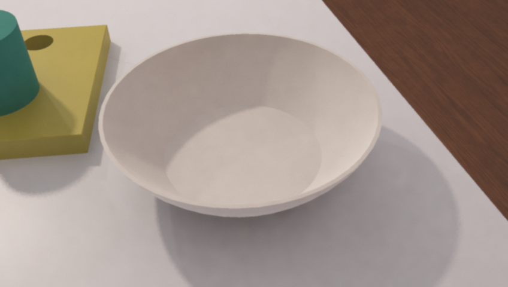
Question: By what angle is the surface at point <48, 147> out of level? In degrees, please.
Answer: 90

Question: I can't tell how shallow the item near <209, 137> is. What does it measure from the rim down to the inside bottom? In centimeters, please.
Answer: 4

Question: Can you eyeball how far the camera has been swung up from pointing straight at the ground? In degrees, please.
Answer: 48

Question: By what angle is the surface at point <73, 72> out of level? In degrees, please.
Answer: 0

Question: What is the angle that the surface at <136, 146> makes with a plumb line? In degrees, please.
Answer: 41

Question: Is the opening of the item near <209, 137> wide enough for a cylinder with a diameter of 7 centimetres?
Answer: Yes.

